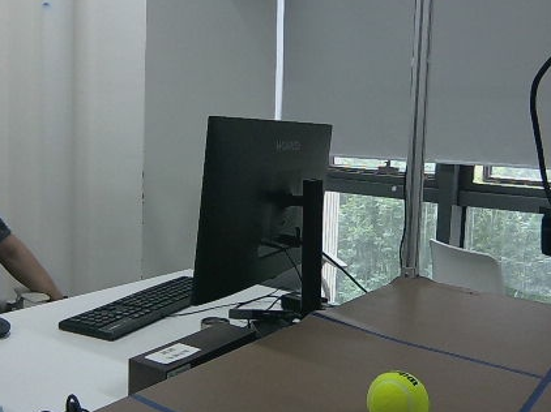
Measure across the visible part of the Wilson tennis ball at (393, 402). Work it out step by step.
Actual size ≈ 6.7 cm
Edges: (367, 402), (428, 402)
Size in pixels = 428 - 367 = 61 px
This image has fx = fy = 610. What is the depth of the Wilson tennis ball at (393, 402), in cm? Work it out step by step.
Distance = focal length * actual size / size in pixels = 610 * 6.7 / 61 = 67.0 cm
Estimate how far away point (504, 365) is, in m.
0.882
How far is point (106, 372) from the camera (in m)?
1.034
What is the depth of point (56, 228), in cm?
254.6
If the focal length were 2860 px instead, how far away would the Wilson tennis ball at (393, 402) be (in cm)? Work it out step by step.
Distance = focal length * actual size / size in pixels = 2860 * 6.7 / 61 = 314.1 cm
